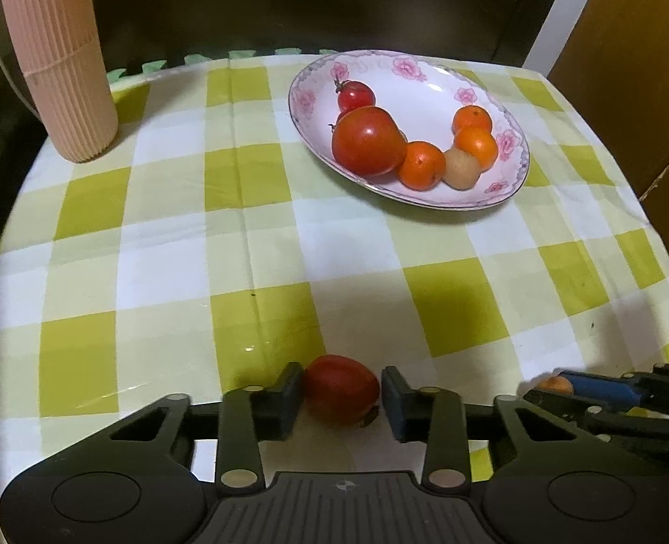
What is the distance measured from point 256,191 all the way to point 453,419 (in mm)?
182

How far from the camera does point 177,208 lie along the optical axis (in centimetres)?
20.5

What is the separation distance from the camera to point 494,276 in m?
0.213

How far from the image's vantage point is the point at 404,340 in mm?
185

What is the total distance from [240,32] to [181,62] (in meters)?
0.067

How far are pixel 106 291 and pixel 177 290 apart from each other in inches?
1.77

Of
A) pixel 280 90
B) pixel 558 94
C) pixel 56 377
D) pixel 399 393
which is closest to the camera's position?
pixel 399 393

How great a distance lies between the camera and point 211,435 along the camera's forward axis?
0.092 metres

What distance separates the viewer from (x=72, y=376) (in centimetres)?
14.5

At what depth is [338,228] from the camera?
21.4 centimetres

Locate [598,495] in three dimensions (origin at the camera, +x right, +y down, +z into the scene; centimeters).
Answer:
(4.9, 4.1, 4.2)

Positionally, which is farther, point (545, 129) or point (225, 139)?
point (545, 129)

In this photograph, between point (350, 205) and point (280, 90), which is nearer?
point (350, 205)

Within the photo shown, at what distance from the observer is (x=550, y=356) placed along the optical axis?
0.190m

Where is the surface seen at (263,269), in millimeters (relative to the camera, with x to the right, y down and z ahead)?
(-40, -2, 194)

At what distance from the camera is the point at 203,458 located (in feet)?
0.448

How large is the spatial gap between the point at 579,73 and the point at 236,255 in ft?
3.147

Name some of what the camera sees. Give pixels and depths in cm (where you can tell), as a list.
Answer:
- small red tomato (341,393): 13.7 cm
- flowered white plate (440,83): 27.7 cm
- large tomato (368,140): 18.8 cm
- pink ribbed cylinder (58,63)
